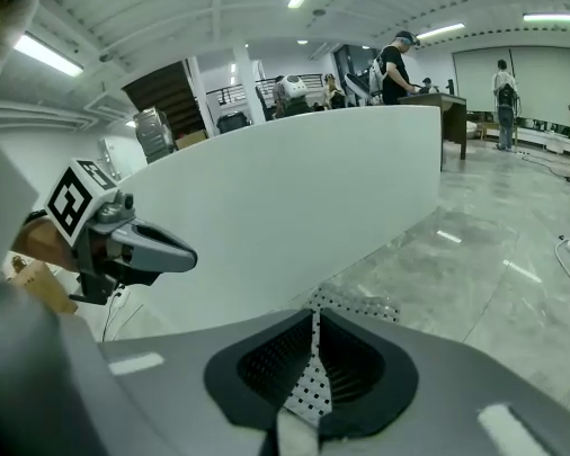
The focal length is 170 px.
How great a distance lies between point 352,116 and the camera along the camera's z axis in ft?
1.350

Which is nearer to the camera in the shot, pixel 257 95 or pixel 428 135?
pixel 428 135

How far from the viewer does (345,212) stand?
52.8 centimetres

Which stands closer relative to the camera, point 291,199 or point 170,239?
point 170,239

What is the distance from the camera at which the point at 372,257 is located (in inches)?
24.89

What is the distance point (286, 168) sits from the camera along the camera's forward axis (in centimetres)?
41.9

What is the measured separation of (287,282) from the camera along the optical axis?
1.835 ft

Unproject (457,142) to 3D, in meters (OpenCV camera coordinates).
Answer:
(2.025, -1.054, 1.249)

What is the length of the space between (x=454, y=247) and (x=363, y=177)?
50.8cm

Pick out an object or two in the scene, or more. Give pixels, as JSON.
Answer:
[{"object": "glossy floor", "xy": [496, 268]}]

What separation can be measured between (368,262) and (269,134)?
1.878 ft

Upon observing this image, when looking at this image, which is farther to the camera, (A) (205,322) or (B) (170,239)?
(A) (205,322)

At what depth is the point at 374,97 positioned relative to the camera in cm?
145.2

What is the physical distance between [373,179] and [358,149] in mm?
125

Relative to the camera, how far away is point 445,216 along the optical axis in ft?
2.134

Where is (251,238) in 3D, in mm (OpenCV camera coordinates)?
(-90, 27, 461)

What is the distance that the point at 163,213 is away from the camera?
1.208ft

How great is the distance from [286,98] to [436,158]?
7.546 feet
